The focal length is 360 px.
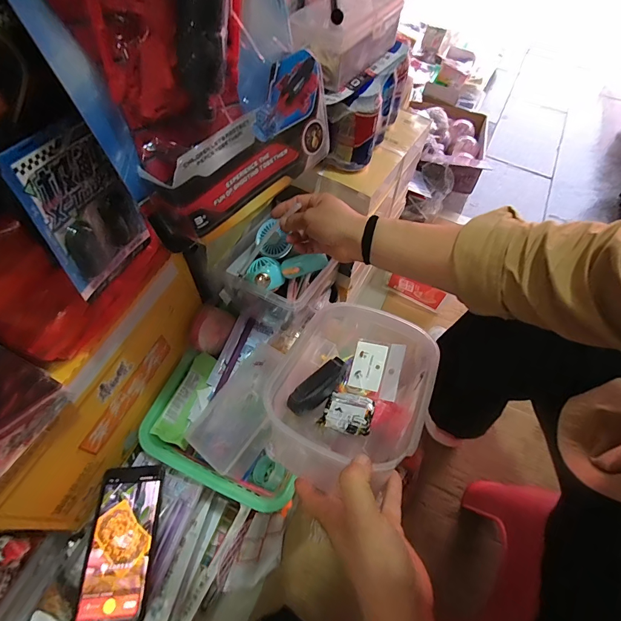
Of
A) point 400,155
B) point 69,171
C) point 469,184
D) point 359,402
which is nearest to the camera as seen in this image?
point 69,171

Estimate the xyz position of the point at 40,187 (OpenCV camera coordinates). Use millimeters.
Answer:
(-173, -79, 229)

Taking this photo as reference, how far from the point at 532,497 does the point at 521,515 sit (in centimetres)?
4.7

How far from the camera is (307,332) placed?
1.433ft

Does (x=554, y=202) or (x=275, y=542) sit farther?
(x=554, y=202)

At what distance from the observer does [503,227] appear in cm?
34.0

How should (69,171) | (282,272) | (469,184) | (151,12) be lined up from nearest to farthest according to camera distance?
(151,12)
(69,171)
(282,272)
(469,184)

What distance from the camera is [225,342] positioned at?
0.584 metres

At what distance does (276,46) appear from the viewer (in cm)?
26.7

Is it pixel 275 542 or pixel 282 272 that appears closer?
pixel 282 272

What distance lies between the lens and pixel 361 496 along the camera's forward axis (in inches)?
10.19

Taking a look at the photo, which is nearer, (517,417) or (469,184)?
(517,417)

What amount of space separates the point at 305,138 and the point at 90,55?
14.7 centimetres

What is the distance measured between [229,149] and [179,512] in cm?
44.0

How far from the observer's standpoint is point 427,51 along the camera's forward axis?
1614 mm

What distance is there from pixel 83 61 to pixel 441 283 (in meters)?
0.341

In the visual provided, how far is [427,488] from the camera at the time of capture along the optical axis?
27.82 inches

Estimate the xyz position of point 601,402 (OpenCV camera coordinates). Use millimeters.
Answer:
(302, 95, 370)

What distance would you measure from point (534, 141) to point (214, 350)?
1649 mm

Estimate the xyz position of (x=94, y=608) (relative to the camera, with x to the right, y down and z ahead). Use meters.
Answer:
(-0.235, 0.325, 0.389)

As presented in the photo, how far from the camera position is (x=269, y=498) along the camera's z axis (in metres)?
0.473

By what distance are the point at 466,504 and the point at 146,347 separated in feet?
2.055

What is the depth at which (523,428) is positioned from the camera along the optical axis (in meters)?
0.775
